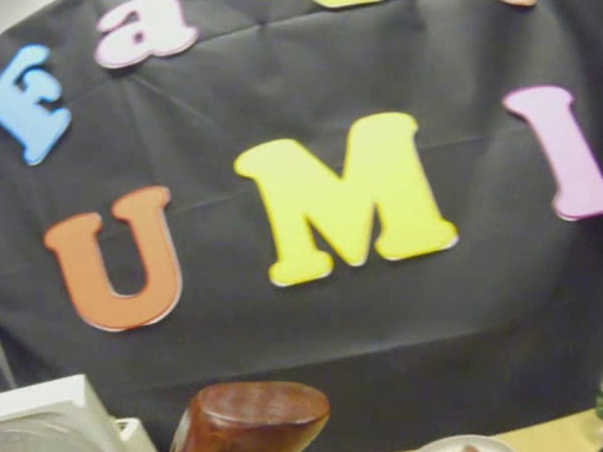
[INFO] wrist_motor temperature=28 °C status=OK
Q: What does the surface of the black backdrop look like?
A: It has visible creases and wrinkles across it.
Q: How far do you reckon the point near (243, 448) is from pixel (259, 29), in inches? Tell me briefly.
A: I'd say 35.9 inches.
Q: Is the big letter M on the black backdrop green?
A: No, the letter M is yellow.
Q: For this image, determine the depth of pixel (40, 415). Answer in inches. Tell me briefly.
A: Estimated at 9.2 inches.
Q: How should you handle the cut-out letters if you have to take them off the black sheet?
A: Peel gently to avoid tearing
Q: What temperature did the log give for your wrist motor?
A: The log gave a wrist motor temperature of 28 °C.
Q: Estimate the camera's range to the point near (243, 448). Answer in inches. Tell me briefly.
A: It's about 2.6 inches away.
